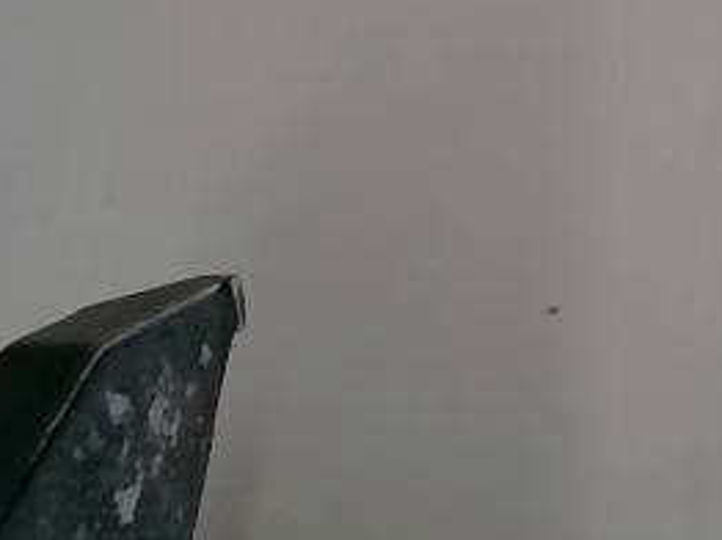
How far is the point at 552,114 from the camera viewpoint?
0.554ft

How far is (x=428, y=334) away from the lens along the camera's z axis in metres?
0.152

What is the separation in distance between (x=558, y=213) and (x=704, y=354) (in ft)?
0.099

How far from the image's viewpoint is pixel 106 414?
0.253ft

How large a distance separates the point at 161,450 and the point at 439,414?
0.065 meters

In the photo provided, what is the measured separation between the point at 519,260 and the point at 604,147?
2.4 cm

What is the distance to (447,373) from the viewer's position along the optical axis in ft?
0.489

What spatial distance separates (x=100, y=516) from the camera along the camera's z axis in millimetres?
77

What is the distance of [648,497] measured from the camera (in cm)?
13.8

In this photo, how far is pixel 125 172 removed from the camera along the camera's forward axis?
170 mm

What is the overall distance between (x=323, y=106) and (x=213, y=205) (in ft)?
0.080

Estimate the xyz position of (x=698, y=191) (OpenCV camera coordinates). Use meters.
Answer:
(0.051, -0.012, 0.159)

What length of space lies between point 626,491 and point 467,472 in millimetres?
21

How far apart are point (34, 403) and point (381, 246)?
0.090 metres

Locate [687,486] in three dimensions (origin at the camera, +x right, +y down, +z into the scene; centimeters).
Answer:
(4.2, 2.8, 13.8)

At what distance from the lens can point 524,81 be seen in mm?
173

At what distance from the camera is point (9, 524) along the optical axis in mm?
67

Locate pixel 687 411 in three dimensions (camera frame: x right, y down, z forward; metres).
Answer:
(0.044, 0.019, 0.143)
